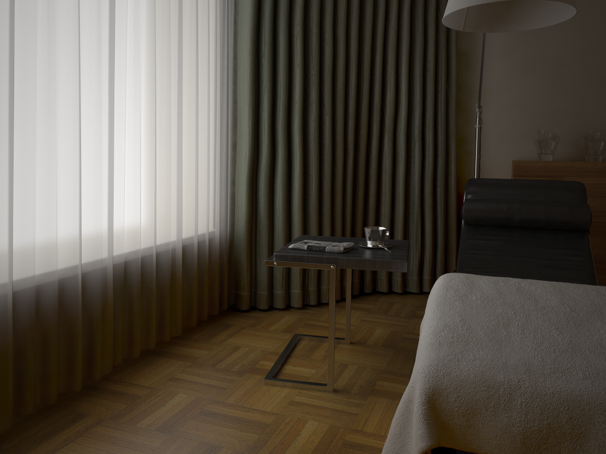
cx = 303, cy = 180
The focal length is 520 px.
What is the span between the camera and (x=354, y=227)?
10.9 ft

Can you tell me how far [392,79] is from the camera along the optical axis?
10.9ft

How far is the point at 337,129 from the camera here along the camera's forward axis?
10.4ft

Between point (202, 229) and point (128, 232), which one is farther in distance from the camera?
point (202, 229)

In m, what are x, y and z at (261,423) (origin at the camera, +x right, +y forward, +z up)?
(-0.14, 1.76, -0.82)

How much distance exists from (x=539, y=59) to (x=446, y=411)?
2.89 metres

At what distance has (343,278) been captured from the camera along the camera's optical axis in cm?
326

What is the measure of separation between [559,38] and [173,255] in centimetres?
283

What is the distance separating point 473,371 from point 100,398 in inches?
53.4

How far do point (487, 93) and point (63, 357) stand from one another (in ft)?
9.99

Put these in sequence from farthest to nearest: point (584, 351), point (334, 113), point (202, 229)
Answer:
point (334, 113), point (202, 229), point (584, 351)

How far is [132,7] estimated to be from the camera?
2138 millimetres

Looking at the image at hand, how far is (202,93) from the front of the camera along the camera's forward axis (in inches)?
105

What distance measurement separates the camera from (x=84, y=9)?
1.91m

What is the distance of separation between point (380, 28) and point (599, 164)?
1.52 meters

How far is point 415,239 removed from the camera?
3.42 metres

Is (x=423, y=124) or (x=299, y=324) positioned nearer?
(x=299, y=324)

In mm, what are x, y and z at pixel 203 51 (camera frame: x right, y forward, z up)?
(-502, 2646, 650)

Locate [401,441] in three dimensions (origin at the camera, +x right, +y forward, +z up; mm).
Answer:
(258, 1367, -684)

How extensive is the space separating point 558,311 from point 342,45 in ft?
6.85

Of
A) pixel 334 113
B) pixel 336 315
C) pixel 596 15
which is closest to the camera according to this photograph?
pixel 336 315

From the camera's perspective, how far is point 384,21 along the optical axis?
10.7ft
